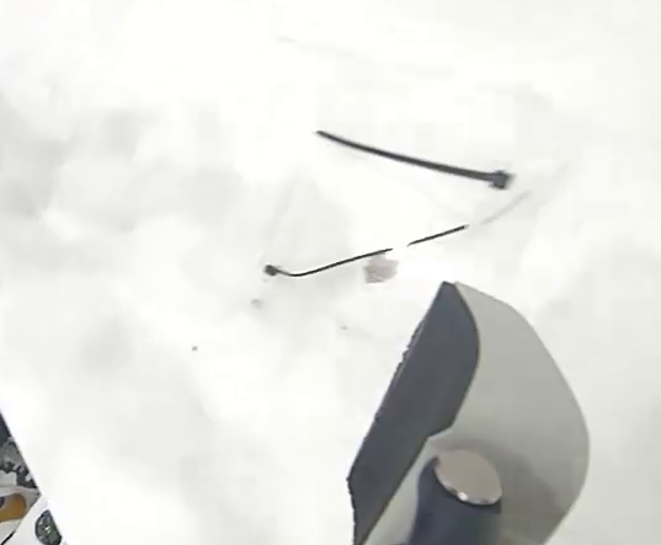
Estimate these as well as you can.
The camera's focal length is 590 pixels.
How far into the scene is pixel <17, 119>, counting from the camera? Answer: 36.6 cm
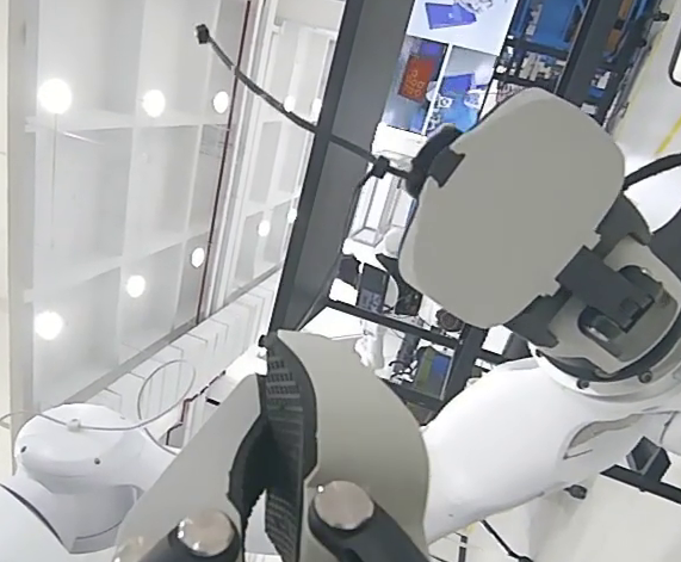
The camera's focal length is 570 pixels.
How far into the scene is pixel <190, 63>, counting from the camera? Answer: 437.1 cm
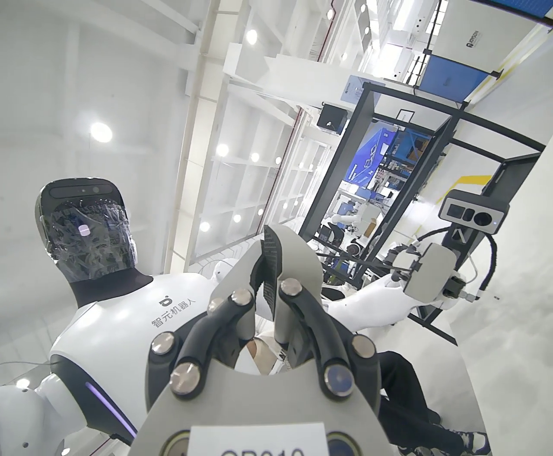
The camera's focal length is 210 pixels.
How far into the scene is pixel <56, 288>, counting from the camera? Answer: 245.0 cm
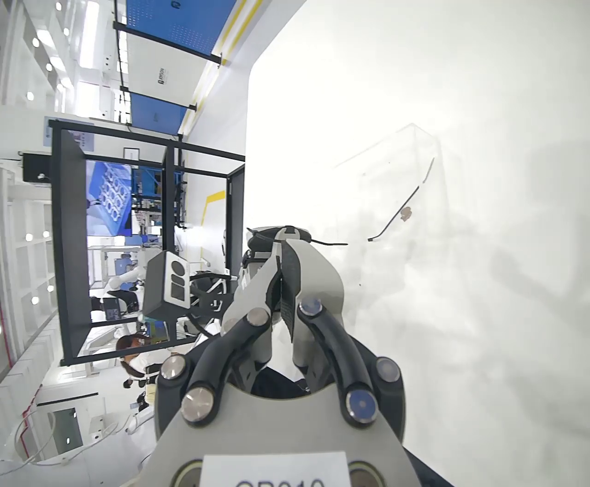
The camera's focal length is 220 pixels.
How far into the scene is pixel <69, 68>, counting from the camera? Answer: 337.7 cm
